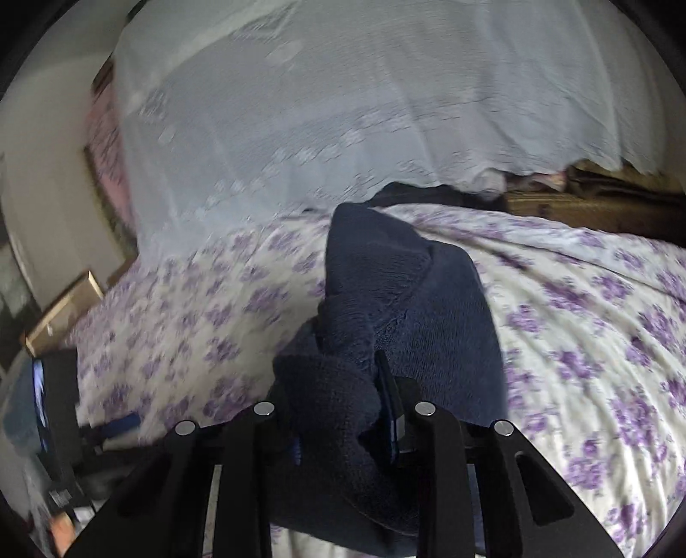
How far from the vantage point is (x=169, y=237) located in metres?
0.702

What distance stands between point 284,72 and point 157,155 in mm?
482

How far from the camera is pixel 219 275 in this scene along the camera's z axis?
1.628 ft

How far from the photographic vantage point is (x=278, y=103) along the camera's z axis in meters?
0.471

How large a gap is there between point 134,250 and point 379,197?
1.509 meters

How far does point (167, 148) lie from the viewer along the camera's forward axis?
56.8cm

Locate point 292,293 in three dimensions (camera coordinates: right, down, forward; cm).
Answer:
(-7.4, 0.2, 36.3)

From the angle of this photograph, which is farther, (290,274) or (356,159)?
(356,159)

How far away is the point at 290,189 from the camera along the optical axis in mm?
605

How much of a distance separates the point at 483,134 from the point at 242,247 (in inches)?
22.25

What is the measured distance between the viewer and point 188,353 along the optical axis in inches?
12.17

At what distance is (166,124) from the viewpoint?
0.522 m

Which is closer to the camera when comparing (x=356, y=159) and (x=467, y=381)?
(x=467, y=381)

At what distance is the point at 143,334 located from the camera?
1.291ft

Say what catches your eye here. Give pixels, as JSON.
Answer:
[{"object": "dark blue knit garment", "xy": [411, 309]}]

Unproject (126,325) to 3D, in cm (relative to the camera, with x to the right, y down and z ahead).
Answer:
(-50.1, 7.6, 44.4)

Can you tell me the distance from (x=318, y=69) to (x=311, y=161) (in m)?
0.224

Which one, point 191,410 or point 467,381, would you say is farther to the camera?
point 191,410
